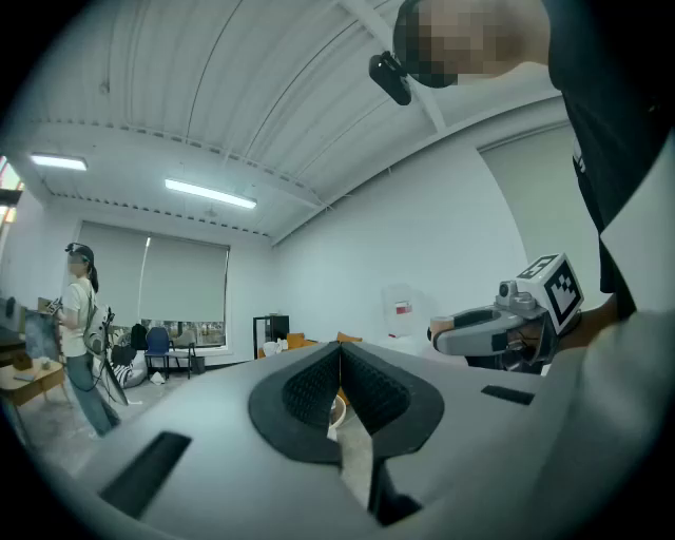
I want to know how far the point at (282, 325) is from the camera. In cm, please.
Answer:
Approx. 320.1cm
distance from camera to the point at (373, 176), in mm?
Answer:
Approx. 2151mm
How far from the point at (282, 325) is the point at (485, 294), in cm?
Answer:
Approx. 343.1cm
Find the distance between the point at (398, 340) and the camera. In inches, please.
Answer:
Approx. 53.1in
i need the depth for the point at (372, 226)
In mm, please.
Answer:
Approx. 2089mm
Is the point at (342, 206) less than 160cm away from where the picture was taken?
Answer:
No
